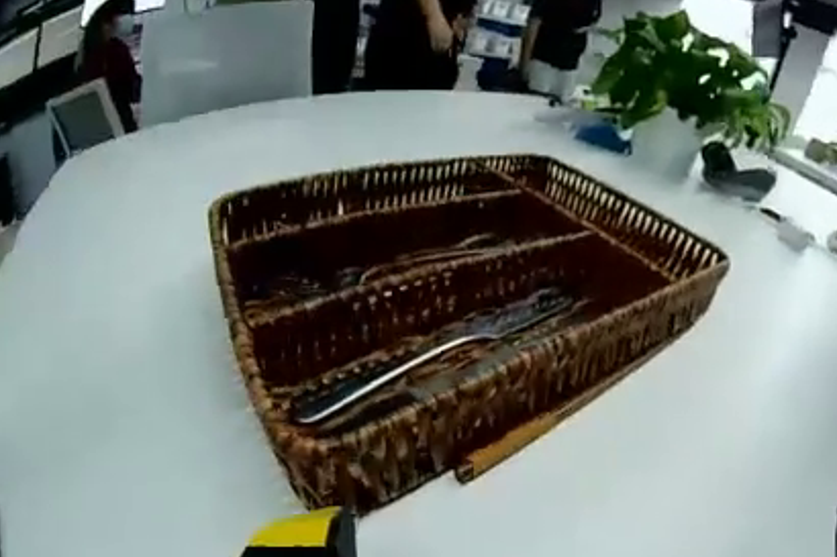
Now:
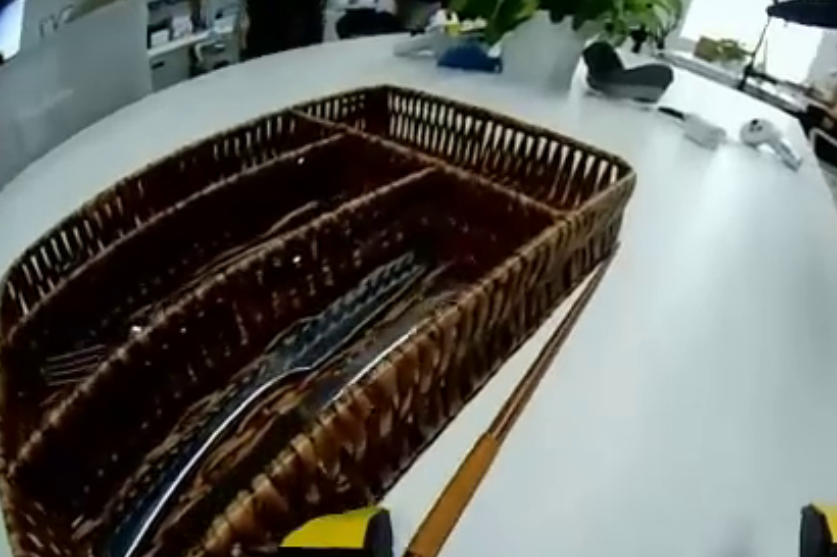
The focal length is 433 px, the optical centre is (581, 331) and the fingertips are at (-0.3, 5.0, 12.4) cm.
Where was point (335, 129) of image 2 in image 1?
[515, 184]
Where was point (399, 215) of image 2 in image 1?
[561, 259]
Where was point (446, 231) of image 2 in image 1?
[594, 278]
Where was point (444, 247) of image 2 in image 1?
[589, 288]
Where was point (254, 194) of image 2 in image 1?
[447, 217]
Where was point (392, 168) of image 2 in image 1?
[558, 224]
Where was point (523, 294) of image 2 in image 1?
[644, 326]
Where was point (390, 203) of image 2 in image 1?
[556, 249]
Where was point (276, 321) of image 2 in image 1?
[471, 304]
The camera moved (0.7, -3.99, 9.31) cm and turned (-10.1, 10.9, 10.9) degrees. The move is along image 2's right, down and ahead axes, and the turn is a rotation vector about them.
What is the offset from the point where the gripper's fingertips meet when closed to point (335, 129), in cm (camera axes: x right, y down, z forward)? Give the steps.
Same point in image 1: (515, 184)
Lens distortion: too large to triangulate
Estimated depth ~ 22.6 cm
Right of the camera ~ -16.1 cm
Down from the camera ~ -13.2 cm
From the fingertips = (right, down, depth) - fingertips = (-16.1, -13.2, 22.6) - (-0.3, 5.0, 12.4) = (-15.8, -18.2, 10.2) cm
Between the fingers? no
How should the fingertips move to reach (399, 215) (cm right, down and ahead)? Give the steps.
Same point in image 1: (561, 259)
Lens distortion: too large to triangulate
Estimated depth ~ 19.9 cm
Right of the camera ~ -9.2 cm
Down from the camera ~ -5.9 cm
From the fingertips = (right, down, depth) - fingertips = (-9.2, -5.9, 19.9) - (-0.3, 5.0, 12.4) = (-8.9, -10.9, 7.5) cm
Between the fingers? no
